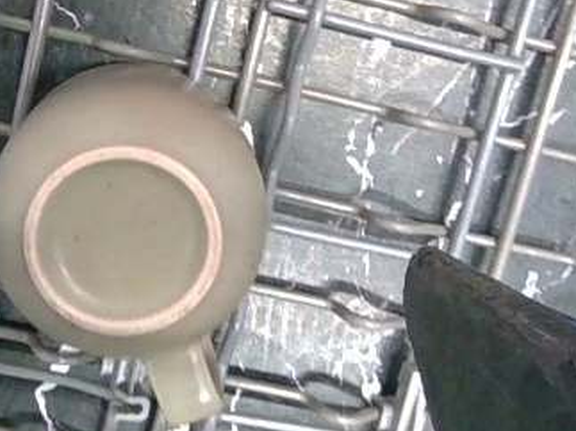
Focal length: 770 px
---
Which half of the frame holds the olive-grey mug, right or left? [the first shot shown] left
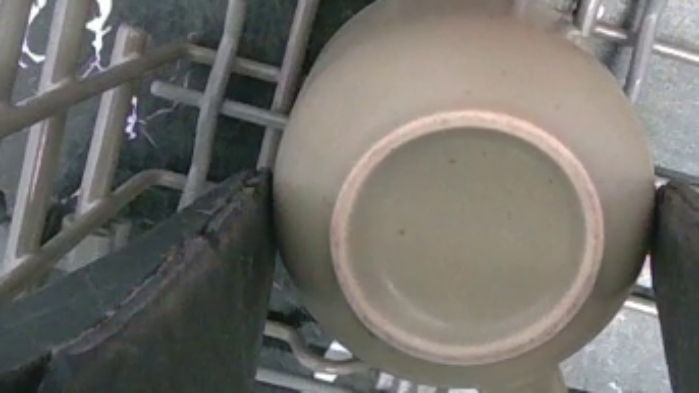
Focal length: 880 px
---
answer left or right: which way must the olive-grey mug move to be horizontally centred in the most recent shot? left
